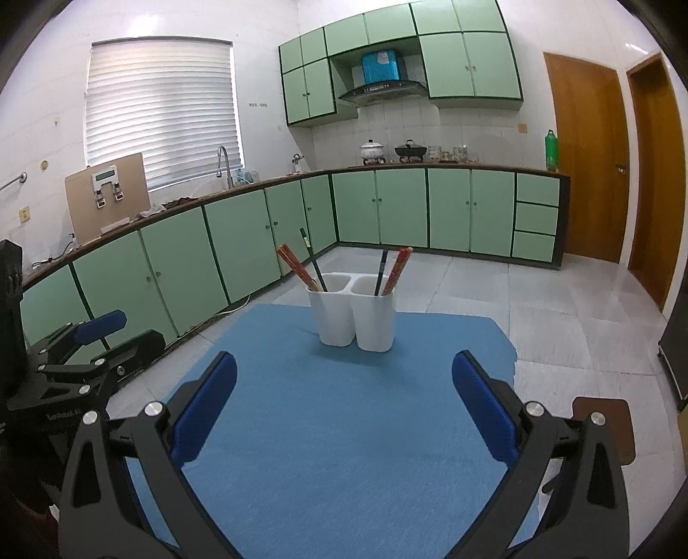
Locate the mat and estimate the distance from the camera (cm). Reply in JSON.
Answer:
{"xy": [344, 430], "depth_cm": 32.0}

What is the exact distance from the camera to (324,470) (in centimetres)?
26.5

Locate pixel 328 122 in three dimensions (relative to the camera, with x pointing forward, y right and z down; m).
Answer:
(2.569, -0.188, -1.777)

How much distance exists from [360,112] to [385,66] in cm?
67.3

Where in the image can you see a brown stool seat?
(621,426)

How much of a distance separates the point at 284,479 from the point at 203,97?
2.501 meters

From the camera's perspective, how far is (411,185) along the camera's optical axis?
202.0 centimetres

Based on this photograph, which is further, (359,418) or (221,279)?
(221,279)

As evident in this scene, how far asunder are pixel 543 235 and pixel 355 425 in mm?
2045

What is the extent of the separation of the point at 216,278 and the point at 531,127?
9.297 feet

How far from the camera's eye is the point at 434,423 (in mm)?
309

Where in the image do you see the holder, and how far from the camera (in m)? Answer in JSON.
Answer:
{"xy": [359, 316], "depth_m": 0.436}

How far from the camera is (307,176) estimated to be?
2.111 metres

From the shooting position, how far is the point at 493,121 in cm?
179.4

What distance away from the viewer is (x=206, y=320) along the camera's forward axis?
1.489m

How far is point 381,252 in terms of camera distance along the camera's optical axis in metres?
2.370

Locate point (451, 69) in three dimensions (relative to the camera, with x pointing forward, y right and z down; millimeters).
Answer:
(1439, 837, -1665)

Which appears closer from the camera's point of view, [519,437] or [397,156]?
[519,437]

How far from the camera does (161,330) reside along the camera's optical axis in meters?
1.219

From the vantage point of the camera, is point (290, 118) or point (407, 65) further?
point (290, 118)
